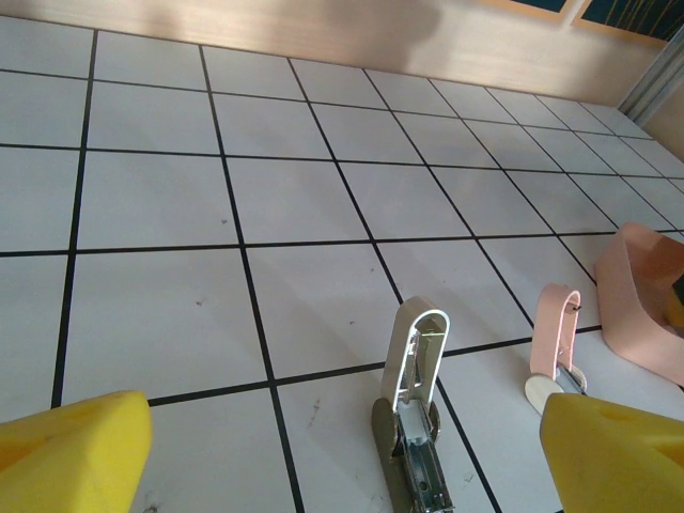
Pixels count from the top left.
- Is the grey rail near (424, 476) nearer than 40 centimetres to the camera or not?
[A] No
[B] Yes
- B
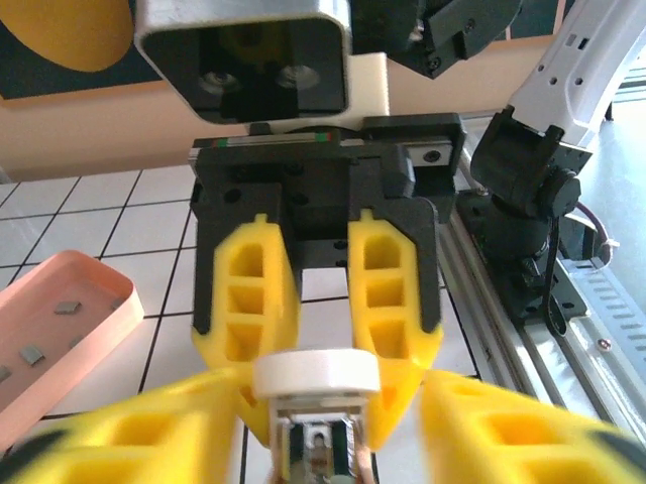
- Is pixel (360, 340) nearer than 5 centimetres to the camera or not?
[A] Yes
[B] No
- B
